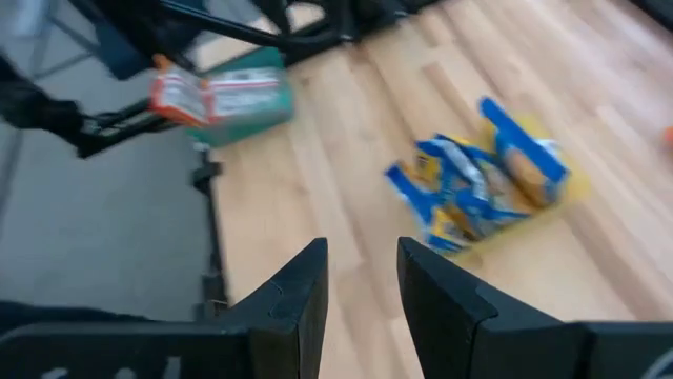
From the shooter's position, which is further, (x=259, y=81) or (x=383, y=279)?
(x=259, y=81)

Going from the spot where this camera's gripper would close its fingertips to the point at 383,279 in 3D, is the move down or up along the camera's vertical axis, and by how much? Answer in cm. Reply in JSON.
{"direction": "down", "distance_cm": 9.4}

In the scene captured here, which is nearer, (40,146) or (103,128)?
(103,128)

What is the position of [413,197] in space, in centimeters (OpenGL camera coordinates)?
(8.7, -0.5, -36.6)

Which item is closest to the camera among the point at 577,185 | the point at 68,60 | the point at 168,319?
the point at 577,185

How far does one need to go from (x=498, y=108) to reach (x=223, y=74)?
46.0 cm

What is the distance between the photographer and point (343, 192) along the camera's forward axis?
51.1cm

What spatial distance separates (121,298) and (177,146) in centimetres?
82.6

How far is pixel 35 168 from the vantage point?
84.99 inches

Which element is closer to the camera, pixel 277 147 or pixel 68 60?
pixel 277 147

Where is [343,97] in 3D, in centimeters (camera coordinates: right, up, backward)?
(1.8, 16.5, -59.3)

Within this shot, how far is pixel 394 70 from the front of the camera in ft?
1.94

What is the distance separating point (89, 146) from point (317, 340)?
0.79 m

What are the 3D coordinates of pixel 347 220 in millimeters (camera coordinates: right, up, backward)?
(21, -40, -489)

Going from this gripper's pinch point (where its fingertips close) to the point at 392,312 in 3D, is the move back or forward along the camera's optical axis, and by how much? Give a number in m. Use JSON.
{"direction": "forward", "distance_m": 0.310}

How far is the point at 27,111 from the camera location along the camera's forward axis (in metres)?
0.57

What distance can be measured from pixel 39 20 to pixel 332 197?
1460mm

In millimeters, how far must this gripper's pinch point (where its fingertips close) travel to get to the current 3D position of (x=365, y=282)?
350

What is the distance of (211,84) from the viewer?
0.59 metres

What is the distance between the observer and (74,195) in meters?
1.95

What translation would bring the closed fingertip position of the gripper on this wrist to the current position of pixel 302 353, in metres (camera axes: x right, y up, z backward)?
(-0.016, -0.011, 0.047)

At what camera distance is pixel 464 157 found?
1.155 feet

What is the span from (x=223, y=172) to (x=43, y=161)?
7.575 ft

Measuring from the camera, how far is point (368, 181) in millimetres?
507

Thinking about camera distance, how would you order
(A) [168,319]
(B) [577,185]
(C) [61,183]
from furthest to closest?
(C) [61,183]
(A) [168,319]
(B) [577,185]

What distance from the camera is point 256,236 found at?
517 millimetres

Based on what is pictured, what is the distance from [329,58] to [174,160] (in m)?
1.49
